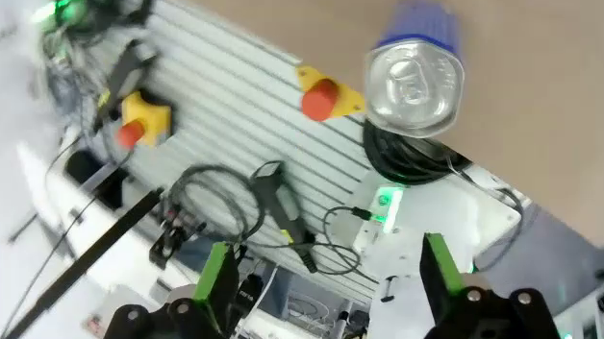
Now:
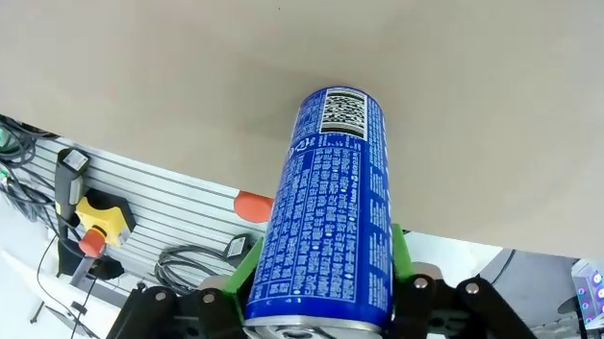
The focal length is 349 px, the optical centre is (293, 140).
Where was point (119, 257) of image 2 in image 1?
[136, 173]
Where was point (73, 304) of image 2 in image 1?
[71, 211]
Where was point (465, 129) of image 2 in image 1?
[509, 52]
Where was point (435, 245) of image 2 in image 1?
[450, 206]
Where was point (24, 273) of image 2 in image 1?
[32, 170]
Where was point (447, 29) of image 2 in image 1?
out of view
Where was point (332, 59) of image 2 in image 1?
out of view
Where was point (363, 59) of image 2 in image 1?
out of view
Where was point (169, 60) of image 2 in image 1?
out of view
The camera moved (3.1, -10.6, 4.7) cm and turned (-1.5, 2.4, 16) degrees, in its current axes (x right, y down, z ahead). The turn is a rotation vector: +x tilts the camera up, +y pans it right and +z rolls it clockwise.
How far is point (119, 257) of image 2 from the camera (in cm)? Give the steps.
Match in image 1: (136, 173)
Lens distortion: too large to triangulate
Depth ≈ 65.1 cm
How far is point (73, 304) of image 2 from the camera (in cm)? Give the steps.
Match in image 1: (71, 211)
Lens distortion: too large to triangulate
Depth ≈ 75.4 cm
